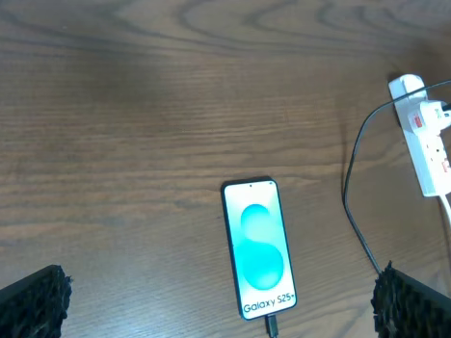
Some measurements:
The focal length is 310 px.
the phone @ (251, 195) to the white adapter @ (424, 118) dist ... 0.308 meters.
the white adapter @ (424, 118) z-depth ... 0.474 meters.
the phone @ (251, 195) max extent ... 0.159 meters.
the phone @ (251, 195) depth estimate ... 0.383 meters.
